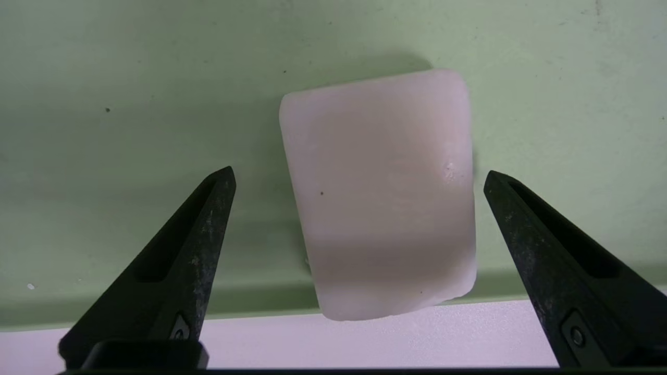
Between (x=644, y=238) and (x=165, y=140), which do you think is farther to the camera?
(x=644, y=238)

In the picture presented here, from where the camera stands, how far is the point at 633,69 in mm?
127

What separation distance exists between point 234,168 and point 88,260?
77 mm

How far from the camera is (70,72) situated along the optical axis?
0.394 ft

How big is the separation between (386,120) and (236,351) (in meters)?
0.131

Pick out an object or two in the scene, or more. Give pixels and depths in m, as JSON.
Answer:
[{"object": "white bar", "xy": [380, 192], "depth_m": 0.108}]

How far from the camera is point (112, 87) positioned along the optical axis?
122 millimetres

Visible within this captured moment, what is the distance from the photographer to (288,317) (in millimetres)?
156

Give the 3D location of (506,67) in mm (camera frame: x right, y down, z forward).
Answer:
(65, -46, 125)

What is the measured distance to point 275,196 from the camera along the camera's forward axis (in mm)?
137

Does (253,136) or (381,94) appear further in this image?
(253,136)

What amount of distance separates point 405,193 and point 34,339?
7.19 inches

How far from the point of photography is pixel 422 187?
0.356 feet

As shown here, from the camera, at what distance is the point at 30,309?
14.7 cm

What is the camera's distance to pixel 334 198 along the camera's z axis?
10.8 cm

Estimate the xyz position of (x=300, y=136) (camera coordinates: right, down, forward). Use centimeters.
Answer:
(-1.0, -1.6, 10.3)

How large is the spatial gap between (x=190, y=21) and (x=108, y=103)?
44 mm

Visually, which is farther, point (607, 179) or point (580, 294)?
point (607, 179)
